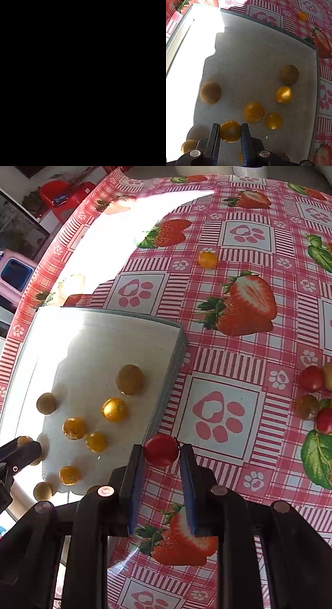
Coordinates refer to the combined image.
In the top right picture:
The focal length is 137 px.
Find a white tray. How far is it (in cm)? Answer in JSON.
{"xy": [176, 56], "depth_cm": 17.5}
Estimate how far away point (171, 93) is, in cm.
16.2
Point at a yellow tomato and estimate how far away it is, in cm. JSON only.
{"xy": [230, 131], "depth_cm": 12.0}
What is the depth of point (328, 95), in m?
0.202
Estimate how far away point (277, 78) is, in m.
0.190
